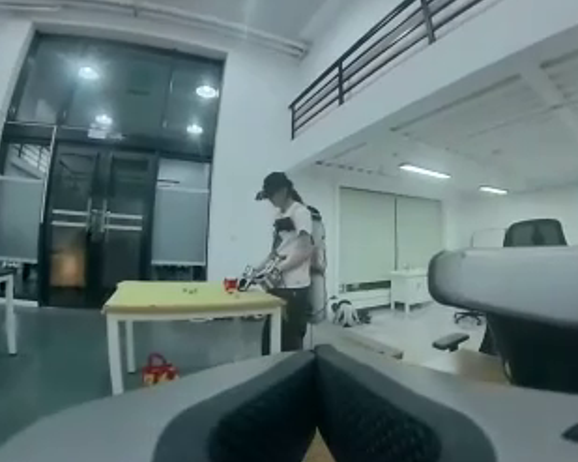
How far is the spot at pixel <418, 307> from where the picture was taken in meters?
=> roughly 5.52 m
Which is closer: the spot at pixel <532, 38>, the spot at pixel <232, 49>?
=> the spot at pixel <532, 38>
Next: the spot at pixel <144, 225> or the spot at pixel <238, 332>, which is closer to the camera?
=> the spot at pixel <238, 332>
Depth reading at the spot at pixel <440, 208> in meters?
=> roughly 6.52 m
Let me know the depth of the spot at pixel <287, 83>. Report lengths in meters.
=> roughly 4.71 m
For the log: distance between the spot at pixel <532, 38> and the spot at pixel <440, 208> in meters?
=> roughly 5.80 m
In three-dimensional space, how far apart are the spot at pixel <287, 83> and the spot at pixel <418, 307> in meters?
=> roughly 5.19 m
